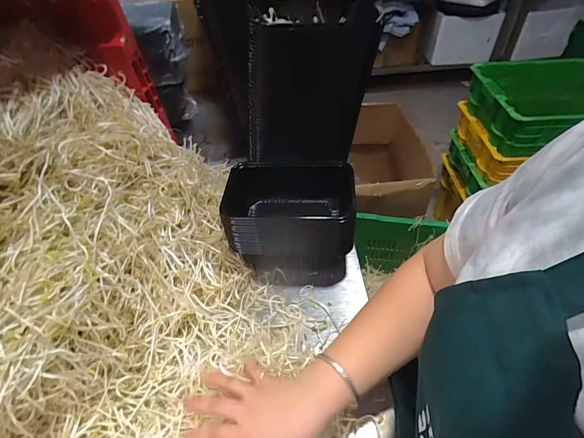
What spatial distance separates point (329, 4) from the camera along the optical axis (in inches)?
19.79

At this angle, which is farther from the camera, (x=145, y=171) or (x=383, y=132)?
(x=383, y=132)

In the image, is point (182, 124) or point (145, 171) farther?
point (182, 124)

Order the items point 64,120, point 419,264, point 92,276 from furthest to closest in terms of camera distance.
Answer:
point 64,120
point 92,276
point 419,264

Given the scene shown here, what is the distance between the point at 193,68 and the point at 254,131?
555mm

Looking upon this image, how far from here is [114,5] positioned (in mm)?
495

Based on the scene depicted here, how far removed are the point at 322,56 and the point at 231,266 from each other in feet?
1.068

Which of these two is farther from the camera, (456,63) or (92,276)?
(456,63)

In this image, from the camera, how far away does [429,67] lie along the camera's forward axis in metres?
2.395

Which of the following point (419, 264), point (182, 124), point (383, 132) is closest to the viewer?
point (419, 264)

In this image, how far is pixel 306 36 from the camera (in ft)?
1.470

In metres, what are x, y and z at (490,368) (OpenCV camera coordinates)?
(0.118, 0.089, 0.210)

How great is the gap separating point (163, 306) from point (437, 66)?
2.542 metres

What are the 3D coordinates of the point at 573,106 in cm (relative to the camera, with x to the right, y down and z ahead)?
(105.4, -42.3, 132.2)

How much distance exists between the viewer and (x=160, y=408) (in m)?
0.406

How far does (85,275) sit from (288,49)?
1.242 ft

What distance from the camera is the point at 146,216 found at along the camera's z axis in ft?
1.611

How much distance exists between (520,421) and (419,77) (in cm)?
267.4

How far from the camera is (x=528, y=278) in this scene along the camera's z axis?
0.213 m

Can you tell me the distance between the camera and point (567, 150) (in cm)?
22.7

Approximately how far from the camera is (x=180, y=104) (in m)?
0.846

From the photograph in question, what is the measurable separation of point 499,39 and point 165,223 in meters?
2.456

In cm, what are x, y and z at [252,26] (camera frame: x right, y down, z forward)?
(-4.9, -24.0, 44.0)
